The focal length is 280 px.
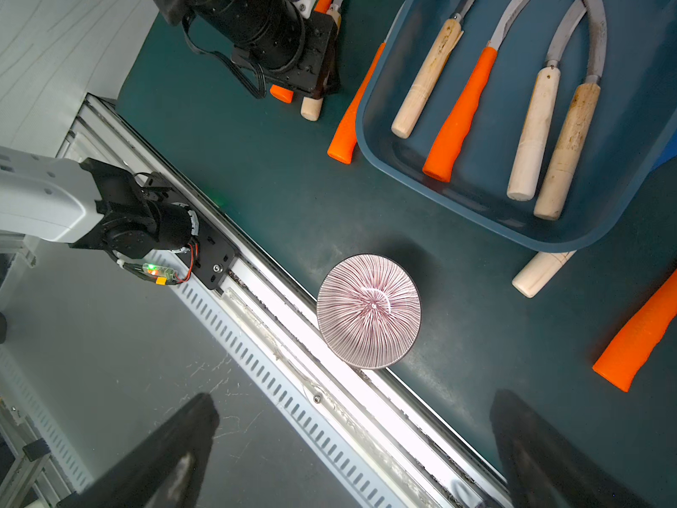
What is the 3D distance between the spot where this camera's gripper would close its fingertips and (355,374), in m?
0.277

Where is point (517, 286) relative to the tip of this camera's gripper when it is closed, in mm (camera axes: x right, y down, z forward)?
(182, -18, 194)

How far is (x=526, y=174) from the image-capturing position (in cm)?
27.2

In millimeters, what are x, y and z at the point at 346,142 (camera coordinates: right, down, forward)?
(11, -128, 348)

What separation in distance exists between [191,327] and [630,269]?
0.544 meters

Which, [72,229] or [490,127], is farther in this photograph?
[490,127]

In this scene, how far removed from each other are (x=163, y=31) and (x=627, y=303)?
2.350ft

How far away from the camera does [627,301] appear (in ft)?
0.906

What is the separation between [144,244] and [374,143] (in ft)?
0.943

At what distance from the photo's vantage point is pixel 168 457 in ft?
0.256

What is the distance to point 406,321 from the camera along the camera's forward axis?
0.306m

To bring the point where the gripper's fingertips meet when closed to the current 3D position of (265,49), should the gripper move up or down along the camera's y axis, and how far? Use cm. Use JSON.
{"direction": "up", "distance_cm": 21.7}

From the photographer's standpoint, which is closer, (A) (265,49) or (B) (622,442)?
(A) (265,49)

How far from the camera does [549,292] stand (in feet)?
0.972

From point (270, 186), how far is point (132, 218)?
0.164 metres

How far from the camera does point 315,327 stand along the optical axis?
1.244ft

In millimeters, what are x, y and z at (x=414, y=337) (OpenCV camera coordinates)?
(76, 77, 282)

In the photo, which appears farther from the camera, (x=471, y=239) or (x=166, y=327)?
(x=166, y=327)

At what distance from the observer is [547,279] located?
28.0 cm

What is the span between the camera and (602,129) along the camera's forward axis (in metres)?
0.278

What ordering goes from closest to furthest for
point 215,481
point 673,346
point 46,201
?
point 46,201 → point 673,346 → point 215,481

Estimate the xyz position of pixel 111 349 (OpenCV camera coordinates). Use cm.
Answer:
(-37.8, 14.8, 48.5)

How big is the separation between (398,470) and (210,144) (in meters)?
0.484

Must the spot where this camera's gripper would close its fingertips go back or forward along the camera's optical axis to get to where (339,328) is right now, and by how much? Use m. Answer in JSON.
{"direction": "forward", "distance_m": 0.225}

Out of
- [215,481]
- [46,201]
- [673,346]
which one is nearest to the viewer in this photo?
[46,201]

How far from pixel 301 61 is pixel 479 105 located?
20.0 centimetres

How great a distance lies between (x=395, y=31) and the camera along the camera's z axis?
0.276m
